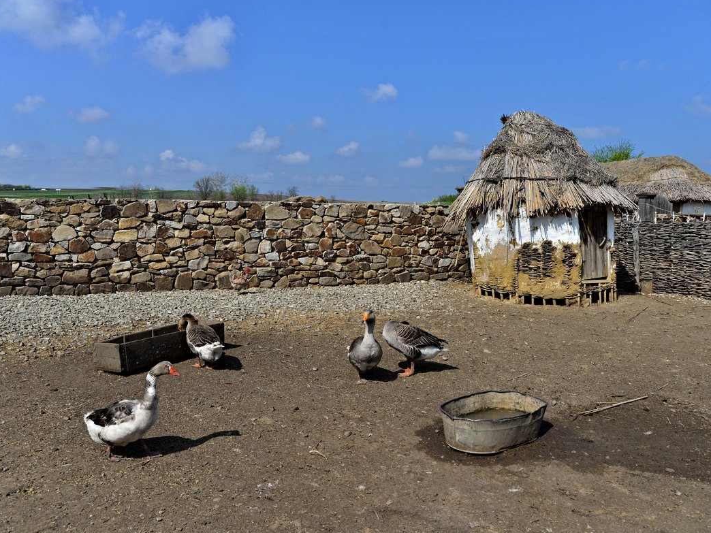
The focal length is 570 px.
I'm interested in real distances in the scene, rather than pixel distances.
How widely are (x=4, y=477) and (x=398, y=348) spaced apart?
14.8 ft

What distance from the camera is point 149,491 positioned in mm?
4551

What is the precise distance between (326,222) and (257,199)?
5.48 metres

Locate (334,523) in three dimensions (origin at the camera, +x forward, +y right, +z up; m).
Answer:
(4.14, -0.16, -1.87)

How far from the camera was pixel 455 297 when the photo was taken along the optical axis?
42.2ft

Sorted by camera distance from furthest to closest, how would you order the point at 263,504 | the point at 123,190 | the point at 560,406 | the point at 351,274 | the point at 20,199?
the point at 123,190, the point at 351,274, the point at 20,199, the point at 560,406, the point at 263,504

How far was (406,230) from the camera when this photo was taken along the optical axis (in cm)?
1467

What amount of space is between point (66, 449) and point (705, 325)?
409 inches

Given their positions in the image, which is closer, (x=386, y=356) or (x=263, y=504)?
(x=263, y=504)

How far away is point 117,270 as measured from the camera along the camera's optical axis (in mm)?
12450

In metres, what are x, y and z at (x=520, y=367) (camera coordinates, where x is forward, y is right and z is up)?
(8.01, 2.32, -1.43)

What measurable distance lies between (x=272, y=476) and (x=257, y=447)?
0.63m

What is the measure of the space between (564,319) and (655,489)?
6.59m

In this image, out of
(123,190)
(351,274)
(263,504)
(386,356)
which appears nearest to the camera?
(263,504)

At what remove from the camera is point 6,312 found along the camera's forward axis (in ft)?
33.0

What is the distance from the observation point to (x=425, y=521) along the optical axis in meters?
4.16

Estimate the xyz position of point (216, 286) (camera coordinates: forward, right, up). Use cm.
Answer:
(1324, -326, -48)

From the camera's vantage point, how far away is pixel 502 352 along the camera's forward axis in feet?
28.8

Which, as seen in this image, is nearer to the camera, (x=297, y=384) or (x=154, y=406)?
(x=154, y=406)

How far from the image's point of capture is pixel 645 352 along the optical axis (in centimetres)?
867

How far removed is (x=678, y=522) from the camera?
408 cm

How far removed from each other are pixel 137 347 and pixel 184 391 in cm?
104

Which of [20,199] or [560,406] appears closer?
[560,406]
